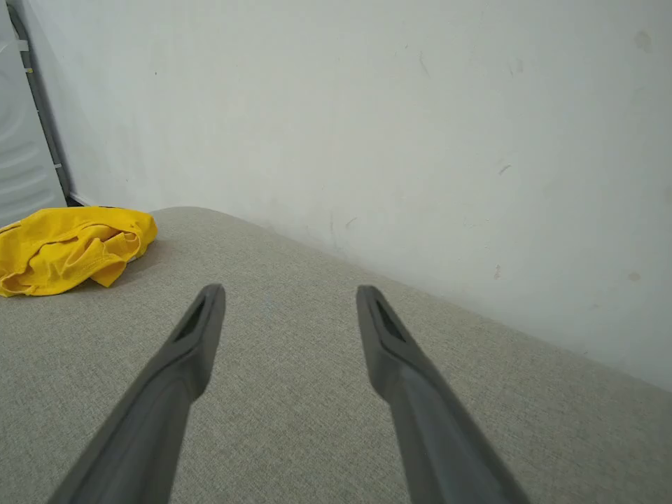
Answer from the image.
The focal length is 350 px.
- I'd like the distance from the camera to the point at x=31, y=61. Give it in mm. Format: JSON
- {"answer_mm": 1176}
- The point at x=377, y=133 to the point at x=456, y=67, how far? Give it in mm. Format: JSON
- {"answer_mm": 121}
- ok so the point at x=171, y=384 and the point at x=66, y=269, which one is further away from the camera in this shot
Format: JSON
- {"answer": "point at x=66, y=269"}
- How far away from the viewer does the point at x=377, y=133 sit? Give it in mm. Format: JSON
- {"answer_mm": 482}
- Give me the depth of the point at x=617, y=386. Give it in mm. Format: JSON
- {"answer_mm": 298}
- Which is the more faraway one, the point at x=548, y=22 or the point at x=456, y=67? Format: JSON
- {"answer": "point at x=456, y=67"}
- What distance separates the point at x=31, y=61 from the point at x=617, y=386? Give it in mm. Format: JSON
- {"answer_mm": 1871}
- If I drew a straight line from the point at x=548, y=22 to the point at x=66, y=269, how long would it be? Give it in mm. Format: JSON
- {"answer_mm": 522}
